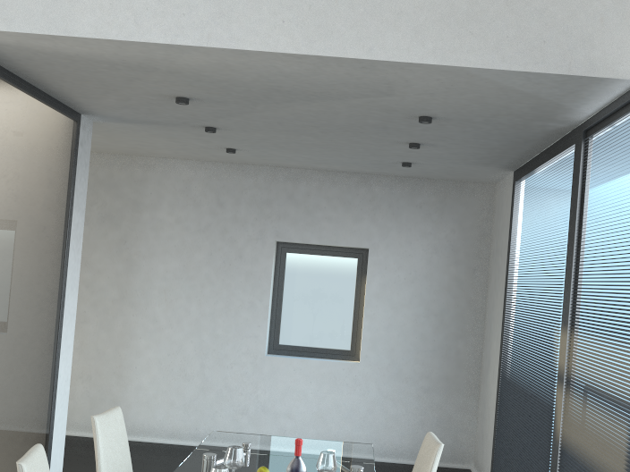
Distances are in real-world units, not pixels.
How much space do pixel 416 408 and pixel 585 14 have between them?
4.62 meters

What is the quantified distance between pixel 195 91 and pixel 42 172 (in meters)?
1.22

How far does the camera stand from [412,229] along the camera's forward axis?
7.51 m

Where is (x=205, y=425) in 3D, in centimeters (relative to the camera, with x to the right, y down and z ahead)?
(-104, 180, 751)

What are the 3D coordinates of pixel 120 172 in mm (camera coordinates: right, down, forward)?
(-1856, -600, 7695)

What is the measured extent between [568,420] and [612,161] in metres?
1.44

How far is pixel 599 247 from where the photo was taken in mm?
4120

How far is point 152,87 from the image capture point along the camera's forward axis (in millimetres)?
4662

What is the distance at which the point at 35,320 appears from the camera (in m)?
5.19

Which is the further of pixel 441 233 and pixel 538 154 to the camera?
pixel 441 233

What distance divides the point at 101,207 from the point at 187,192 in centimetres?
83

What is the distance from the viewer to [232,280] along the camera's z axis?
7.58 metres

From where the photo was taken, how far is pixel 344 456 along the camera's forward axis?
13.8 ft

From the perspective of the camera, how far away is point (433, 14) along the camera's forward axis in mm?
3674

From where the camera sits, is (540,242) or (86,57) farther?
(540,242)

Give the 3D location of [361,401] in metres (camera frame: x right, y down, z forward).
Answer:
(0.44, 1.57, 7.44)

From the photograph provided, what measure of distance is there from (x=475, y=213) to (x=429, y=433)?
3937 millimetres

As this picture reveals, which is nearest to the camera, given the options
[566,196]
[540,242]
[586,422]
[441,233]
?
[586,422]

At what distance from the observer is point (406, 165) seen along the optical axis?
21.7ft

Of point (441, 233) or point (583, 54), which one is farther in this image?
point (441, 233)

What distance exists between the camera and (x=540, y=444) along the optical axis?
490 cm

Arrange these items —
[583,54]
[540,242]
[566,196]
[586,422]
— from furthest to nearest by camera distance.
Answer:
[540,242], [566,196], [586,422], [583,54]

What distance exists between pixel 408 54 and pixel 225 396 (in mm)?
4692
